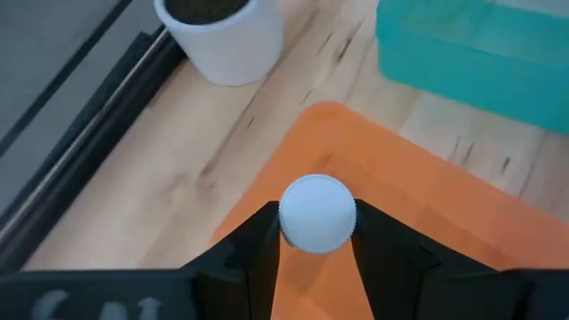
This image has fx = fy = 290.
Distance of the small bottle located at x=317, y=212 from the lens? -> Seen from the camera, the small bottle located at x=317, y=212 lies at a depth of 93 millimeters.
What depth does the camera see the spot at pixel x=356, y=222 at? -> The spot at pixel x=356, y=222 lies at roughly 94 millimeters from the camera.
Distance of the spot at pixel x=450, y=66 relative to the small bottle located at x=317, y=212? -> The spot at pixel x=450, y=66 lies at a distance from the small bottle located at x=317, y=212 of about 177 millimeters.
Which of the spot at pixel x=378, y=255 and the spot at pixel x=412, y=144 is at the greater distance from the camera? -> Between the spot at pixel x=378, y=255 and the spot at pixel x=412, y=144, the one lying at greater depth is the spot at pixel x=412, y=144.
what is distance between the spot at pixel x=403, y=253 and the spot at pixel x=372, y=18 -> The spot at pixel x=372, y=18 lies at a distance from the spot at pixel x=403, y=253 of about 276 millimeters.
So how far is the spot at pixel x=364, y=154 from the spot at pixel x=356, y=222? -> The estimated distance from the spot at pixel x=356, y=222 to the spot at pixel x=364, y=154 is 152 millimeters.
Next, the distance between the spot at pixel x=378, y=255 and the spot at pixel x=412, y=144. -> Between the spot at pixel x=378, y=255 and the spot at pixel x=412, y=144, the distance is 177 millimeters.
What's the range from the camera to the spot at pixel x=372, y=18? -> The estimated depth of the spot at pixel x=372, y=18 from the camera is 281 millimeters.
